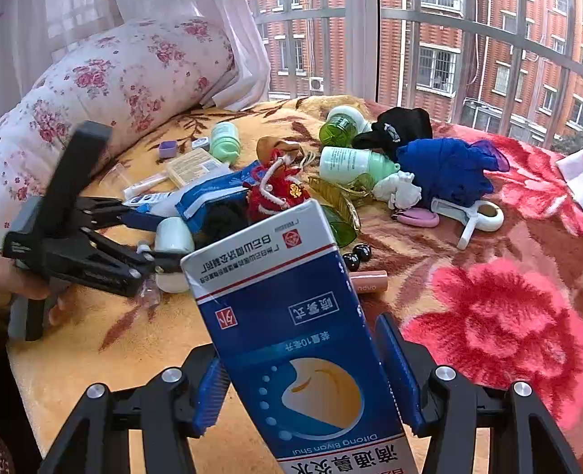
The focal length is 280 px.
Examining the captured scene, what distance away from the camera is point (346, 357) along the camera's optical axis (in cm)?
7.8

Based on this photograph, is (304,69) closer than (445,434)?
No

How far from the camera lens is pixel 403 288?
0.217 m

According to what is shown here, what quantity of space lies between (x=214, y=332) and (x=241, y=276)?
22 millimetres

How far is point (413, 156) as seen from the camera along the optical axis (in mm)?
270

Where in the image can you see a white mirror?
(483, 215)

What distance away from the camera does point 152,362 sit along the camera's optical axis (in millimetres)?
182

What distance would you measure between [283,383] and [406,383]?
39 millimetres

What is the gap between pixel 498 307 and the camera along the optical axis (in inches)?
7.23

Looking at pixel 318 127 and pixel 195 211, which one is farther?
pixel 318 127

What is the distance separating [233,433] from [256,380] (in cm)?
10.3

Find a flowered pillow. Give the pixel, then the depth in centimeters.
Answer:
(105, 89), 36.7 centimeters

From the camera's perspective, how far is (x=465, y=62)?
0.397 metres

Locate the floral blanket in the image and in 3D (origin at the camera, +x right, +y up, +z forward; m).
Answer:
[510, 333], at (0.180, -0.077, 0.165)

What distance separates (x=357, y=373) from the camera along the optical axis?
0.253 feet

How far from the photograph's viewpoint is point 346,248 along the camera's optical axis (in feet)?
0.833

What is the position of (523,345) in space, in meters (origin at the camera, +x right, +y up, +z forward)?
(0.190, -0.087, 0.154)

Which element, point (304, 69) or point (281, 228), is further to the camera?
point (304, 69)

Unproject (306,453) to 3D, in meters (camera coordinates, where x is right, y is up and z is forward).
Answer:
(0.004, -0.077, 0.076)

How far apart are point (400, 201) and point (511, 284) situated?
0.145 m
